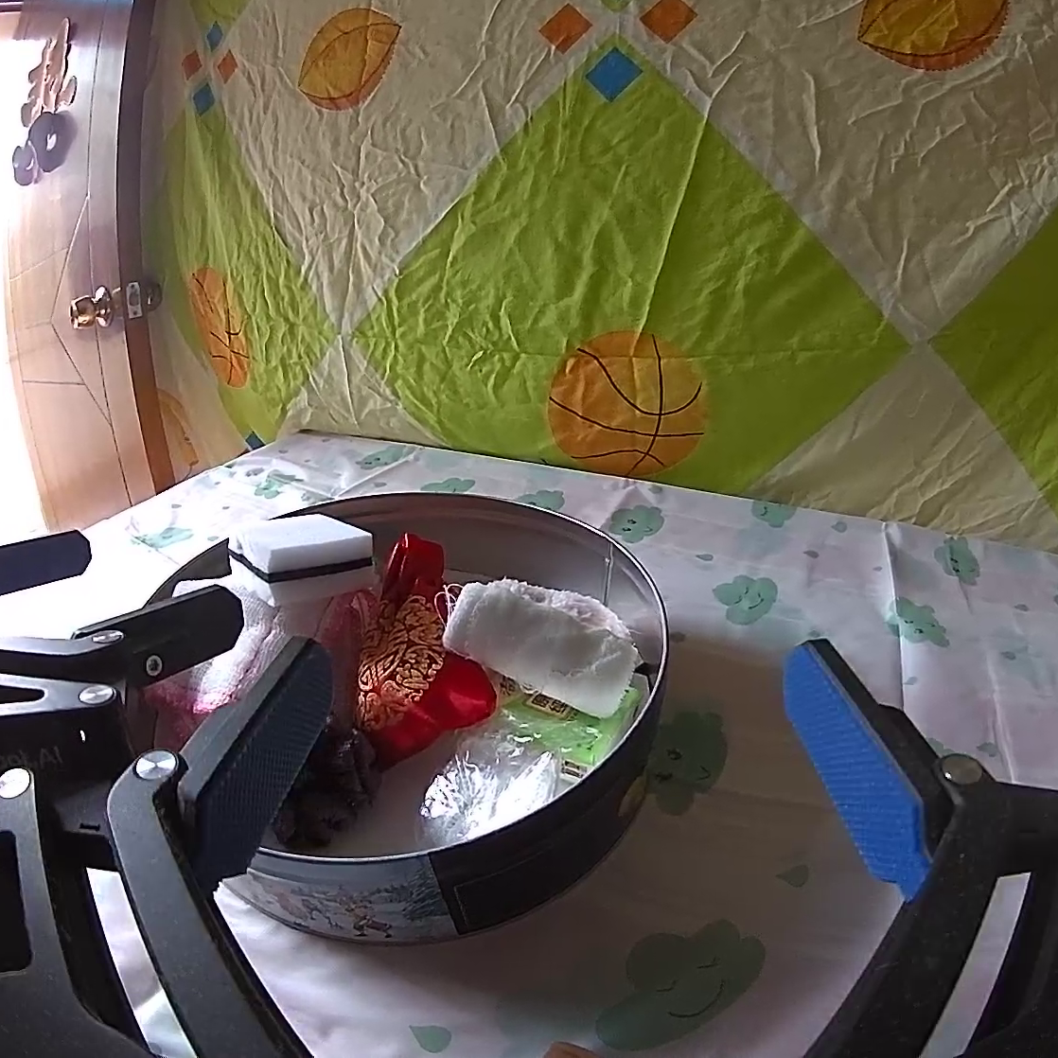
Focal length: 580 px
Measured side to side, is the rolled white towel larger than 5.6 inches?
no
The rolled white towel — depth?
8.9 inches
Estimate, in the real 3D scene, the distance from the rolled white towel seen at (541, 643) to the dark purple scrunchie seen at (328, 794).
4.3 inches
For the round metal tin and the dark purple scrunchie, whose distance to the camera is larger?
the dark purple scrunchie
